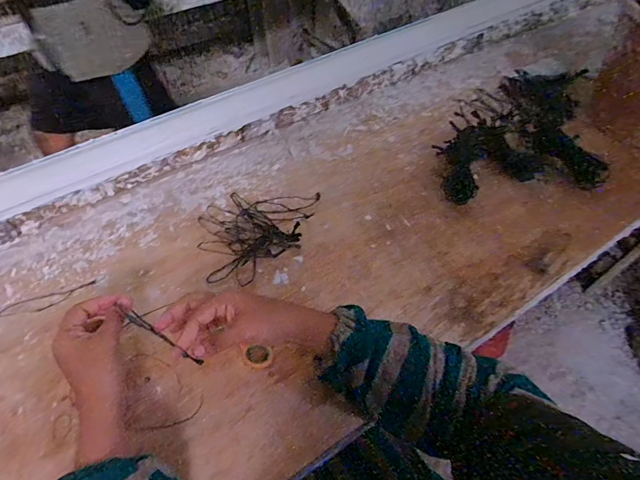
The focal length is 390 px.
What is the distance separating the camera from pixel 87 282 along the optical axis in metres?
0.52

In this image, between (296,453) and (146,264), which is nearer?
(296,453)

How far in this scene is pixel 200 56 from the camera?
7.823ft

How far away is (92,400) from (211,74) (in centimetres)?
246.7

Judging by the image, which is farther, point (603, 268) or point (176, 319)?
point (603, 268)

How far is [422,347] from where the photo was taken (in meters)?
0.42

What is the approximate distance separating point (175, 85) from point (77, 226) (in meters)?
2.09

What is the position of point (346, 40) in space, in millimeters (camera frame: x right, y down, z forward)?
(142, -1129, 2239)

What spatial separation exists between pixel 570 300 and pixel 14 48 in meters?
2.00

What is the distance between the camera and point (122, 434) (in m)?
0.37

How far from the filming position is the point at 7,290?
0.50m

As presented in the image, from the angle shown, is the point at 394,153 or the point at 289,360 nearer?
the point at 289,360

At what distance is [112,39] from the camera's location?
0.94m

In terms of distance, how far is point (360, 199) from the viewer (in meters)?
0.64

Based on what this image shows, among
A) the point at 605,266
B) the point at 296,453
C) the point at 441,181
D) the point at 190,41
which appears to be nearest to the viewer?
the point at 296,453

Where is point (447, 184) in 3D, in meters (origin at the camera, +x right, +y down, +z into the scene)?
(0.202, -0.089, 0.648)

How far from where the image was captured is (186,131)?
649mm

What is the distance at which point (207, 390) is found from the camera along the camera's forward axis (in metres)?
0.44

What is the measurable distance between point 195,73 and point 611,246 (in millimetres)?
2283

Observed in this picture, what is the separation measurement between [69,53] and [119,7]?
6.71 inches

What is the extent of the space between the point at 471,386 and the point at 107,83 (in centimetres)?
108.1

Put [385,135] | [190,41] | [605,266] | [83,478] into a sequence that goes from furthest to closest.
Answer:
[190,41] > [605,266] > [385,135] > [83,478]

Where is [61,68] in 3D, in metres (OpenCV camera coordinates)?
(-0.661, -0.437, 0.947)
